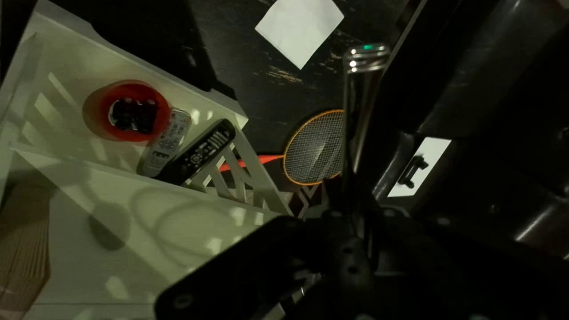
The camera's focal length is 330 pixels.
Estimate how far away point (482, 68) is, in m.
1.162
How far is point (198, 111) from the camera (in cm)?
68.7
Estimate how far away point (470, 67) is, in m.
1.130
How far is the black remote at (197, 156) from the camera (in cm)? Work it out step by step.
Physical size: about 5.5 cm
Opposite edges: (190, 146), (205, 165)
Apparent size = sqrt((205 - 190)^2 + (165 - 146)^2) = 24 px
Depth = focal length * physical size / apparent size = 330 * 5.5 / 24 = 75.6 cm
